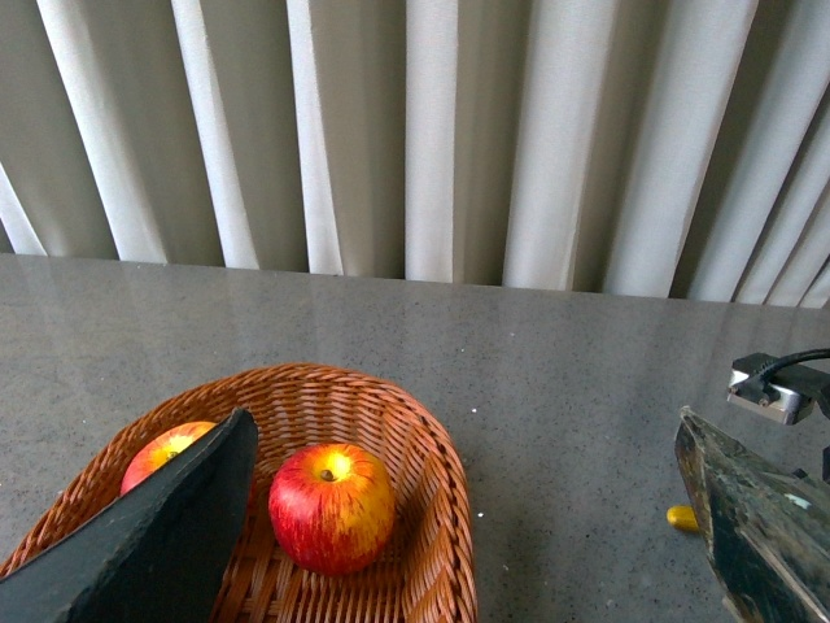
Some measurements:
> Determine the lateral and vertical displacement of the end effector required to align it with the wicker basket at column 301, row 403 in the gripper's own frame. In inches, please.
It's 3.8 inches left and 7.5 inches down in the gripper's frame.
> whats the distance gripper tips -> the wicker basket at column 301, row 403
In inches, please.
Looks like 12.7 inches.
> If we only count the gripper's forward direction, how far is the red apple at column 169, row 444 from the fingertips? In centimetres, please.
Around 16.6 centimetres forward.
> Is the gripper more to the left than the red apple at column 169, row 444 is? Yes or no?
No
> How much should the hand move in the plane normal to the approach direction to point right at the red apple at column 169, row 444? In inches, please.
The alignment correction needed for the red apple at column 169, row 444 in gripper coordinates is 6.5 inches left and 6.4 inches down.
